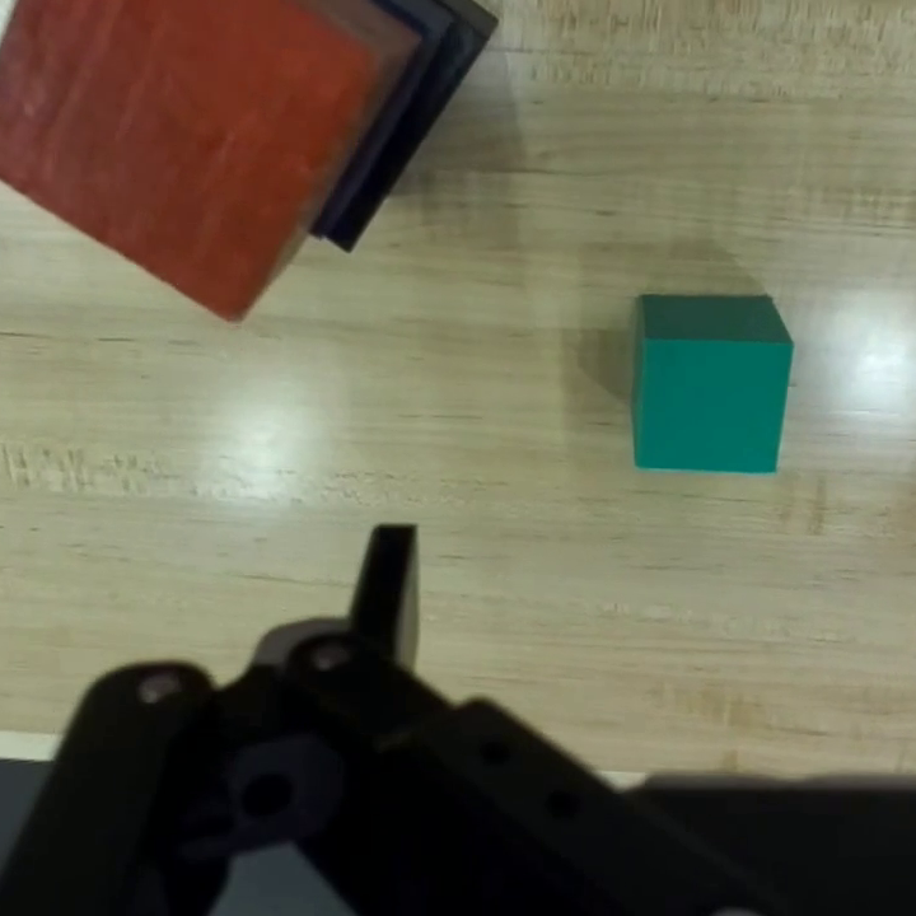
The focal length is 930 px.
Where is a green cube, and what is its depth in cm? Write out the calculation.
Position in the image: (711, 400)
Endpoints: (634, 380), (788, 386)
Size in pixels = sqrt((788 - 634)^2 + (386 - 380)^2) = 154 px
Actual size ≈ 4.6 cm
Distance from the camera = focal length * actual size / size in pixels = 930 * 4.6 / 154 = 27.8 cm
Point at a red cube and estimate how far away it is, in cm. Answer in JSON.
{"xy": [180, 141], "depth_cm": 14.0}
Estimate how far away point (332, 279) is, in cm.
32.5
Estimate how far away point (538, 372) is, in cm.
33.7
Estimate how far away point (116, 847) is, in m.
0.082
